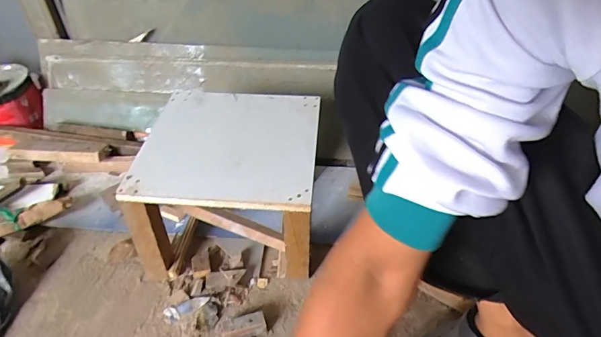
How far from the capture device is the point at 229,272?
2.265ft

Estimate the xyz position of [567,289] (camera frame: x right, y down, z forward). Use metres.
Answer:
(0.234, 0.106, 0.343)

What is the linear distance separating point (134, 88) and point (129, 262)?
426mm

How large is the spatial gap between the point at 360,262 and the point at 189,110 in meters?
0.50

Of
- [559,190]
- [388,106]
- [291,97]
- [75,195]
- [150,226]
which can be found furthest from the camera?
[75,195]

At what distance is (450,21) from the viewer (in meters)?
0.26

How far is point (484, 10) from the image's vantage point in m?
0.23

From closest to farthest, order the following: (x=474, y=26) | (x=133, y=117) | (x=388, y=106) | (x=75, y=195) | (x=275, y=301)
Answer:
(x=474, y=26)
(x=388, y=106)
(x=275, y=301)
(x=75, y=195)
(x=133, y=117)

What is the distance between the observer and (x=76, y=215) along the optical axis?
0.79 metres

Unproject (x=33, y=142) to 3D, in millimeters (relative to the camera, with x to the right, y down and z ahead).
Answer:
(-581, -56, 852)

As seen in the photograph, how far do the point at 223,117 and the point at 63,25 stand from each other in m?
0.48

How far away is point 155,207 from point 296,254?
23.6cm

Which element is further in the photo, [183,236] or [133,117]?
[133,117]

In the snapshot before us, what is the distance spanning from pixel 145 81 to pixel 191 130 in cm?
32.5

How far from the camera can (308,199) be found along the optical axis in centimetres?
56.6

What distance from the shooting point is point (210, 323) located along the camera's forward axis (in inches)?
25.21

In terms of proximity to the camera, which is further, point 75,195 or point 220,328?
point 75,195

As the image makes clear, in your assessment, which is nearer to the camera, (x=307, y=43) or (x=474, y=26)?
(x=474, y=26)

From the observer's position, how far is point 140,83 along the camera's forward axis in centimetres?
93.0

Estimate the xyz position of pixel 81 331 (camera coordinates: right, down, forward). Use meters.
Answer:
(-0.356, 0.265, 0.635)

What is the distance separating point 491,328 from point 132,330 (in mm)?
534

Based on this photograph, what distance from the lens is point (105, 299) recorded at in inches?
26.78

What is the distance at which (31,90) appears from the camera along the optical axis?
85.7 cm
